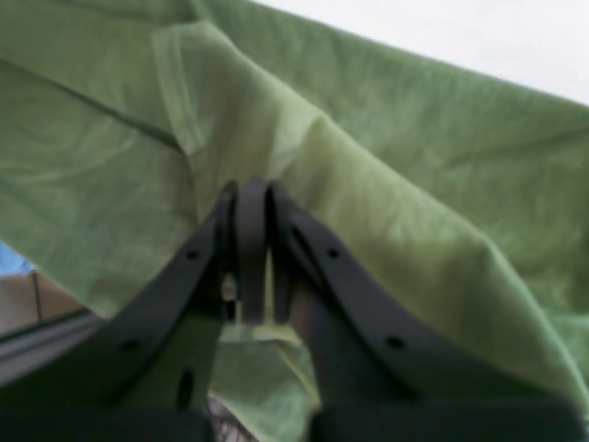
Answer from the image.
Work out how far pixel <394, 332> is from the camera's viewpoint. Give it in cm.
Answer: 6.1 centimetres.
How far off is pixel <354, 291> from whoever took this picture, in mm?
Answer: 70 millimetres.
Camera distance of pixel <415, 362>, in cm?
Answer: 5.5 centimetres.
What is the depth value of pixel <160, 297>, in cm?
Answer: 6.7 centimetres.
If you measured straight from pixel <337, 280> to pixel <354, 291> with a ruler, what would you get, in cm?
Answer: 0.5 centimetres.
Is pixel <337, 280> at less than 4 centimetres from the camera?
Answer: No.
